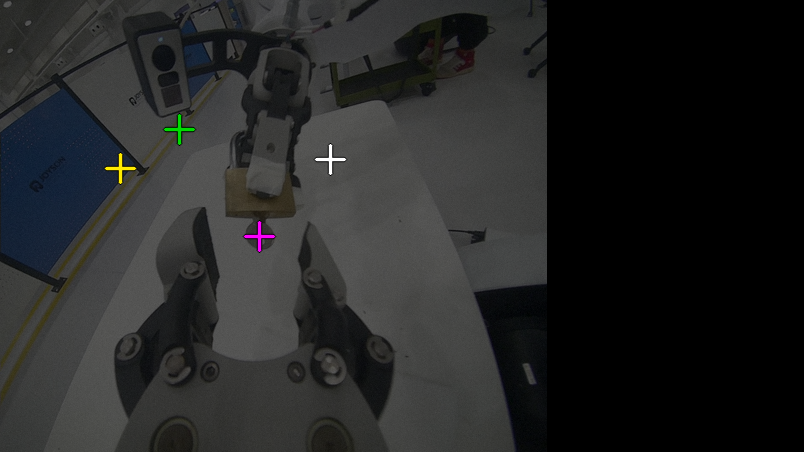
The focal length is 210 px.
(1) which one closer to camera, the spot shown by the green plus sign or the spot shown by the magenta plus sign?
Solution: the spot shown by the magenta plus sign
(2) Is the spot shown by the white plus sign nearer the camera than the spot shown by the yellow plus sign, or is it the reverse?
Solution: Looks like the spot shown by the white plus sign.
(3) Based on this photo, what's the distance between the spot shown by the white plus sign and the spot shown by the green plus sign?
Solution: Around 2899 millimetres.
